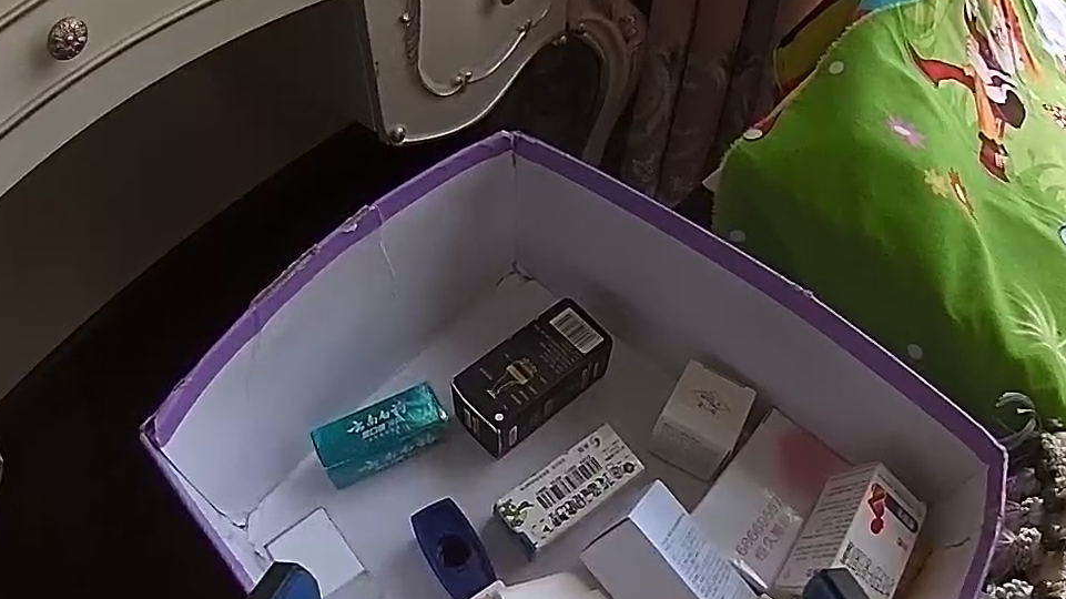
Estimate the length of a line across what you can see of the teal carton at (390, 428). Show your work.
Real size: about 6.8 cm
Edges: (321, 462), (440, 405)
Apparent size = sqrt((440 - 321)^2 + (462 - 405)^2) = 132 px
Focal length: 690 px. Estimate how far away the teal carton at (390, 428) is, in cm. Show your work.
Distance = focal length * real size / apparent size = 690 * 6.8 / 132 = 35.5 cm
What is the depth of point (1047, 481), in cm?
26.6
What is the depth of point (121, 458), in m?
0.869
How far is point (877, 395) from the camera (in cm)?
29.4
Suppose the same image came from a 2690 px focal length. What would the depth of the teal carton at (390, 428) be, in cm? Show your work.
Distance = focal length * real size / apparent size = 2690 * 6.8 / 132 = 138.6 cm
